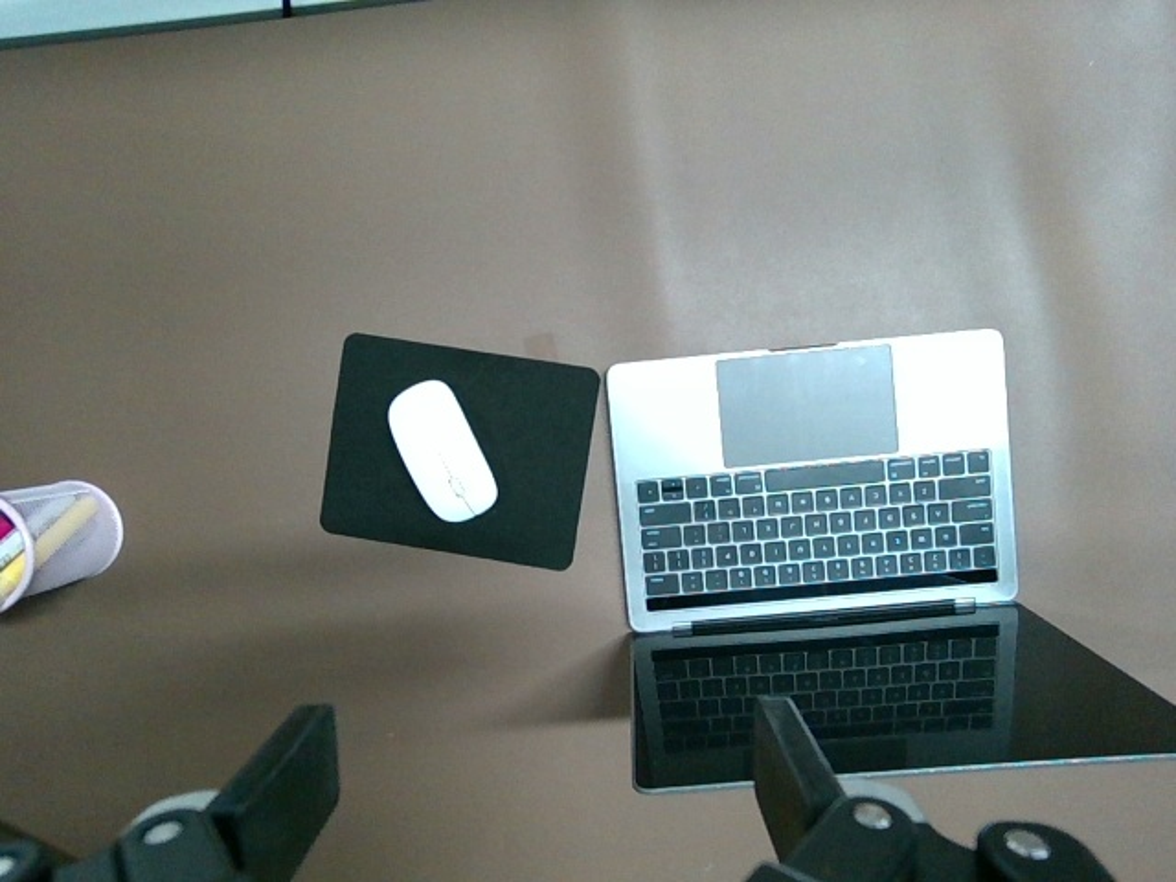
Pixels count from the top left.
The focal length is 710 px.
1. How much jaw opening does the white mouse require?
5.6 centimeters
2. wondering how long the laptop at x=802, y=486 is
29.9 centimeters
3. I need the width of the laptop at x=802, y=486.
20.9 centimeters
